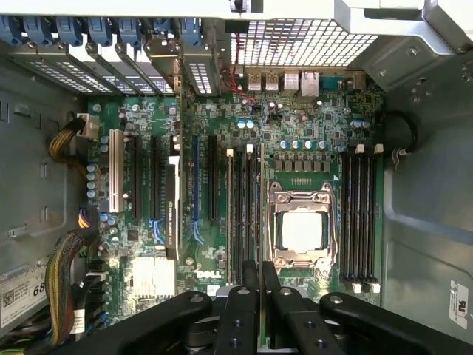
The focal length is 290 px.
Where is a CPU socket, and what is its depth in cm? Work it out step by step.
Location: (301, 216)
Endpoints: (300, 191), (304, 267)
Apparent size = √((304 − 300)² + (267 − 191)²) = 76 px
True size ≈ 8.2 cm
Distance from the camera = focal length × true size / apparent size = 290 × 8.2 / 76 = 31.3 cm
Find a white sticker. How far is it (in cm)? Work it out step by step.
Location: (459, 292)
Endpoints: (458, 324), (459, 284)
Apparent size = √((459 − 458)² + (324 − 284)²) = 40 px
True size ≈ 3.0 cm
Distance from the camera = focal length × true size / apparent size = 290 × 3.0 / 40 = 21.8 cm
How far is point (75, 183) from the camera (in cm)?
30.1
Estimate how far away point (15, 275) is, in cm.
22.0
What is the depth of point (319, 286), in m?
0.317
